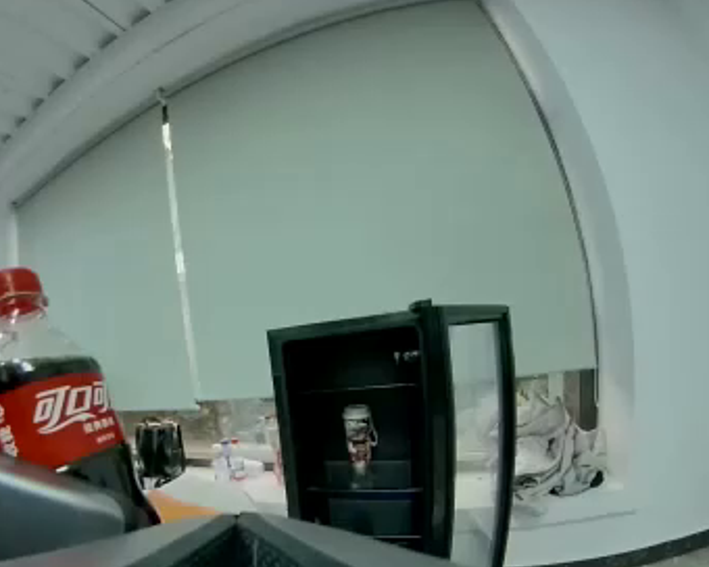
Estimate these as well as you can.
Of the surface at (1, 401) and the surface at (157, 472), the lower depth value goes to the surface at (1, 401).
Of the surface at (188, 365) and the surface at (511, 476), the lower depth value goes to the surface at (511, 476).
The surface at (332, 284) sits 1.31 metres from the camera.
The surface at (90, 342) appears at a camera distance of 1.45 metres.
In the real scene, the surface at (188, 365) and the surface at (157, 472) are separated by 0.60 metres, point to point.
